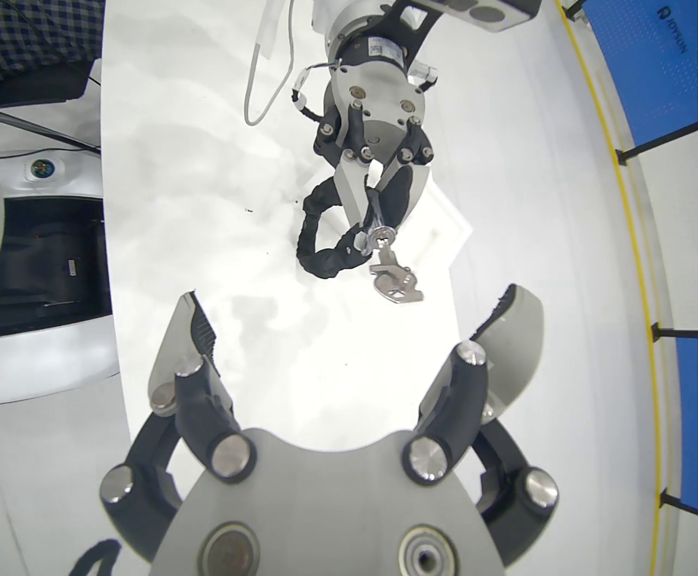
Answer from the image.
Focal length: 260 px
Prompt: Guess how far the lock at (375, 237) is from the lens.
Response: 6.7 inches

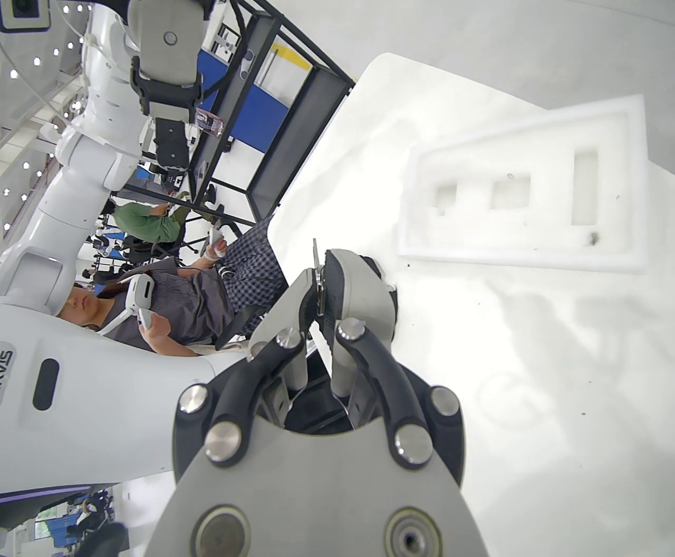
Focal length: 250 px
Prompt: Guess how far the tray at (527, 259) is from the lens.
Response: 12.3 inches

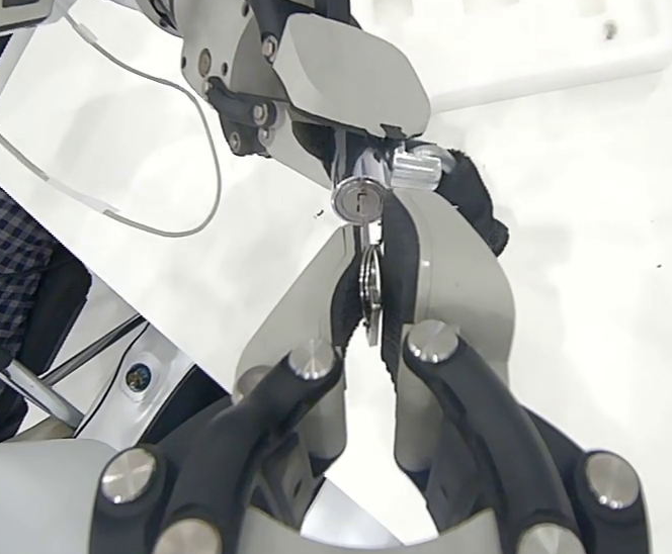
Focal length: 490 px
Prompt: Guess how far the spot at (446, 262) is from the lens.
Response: 3.8 inches

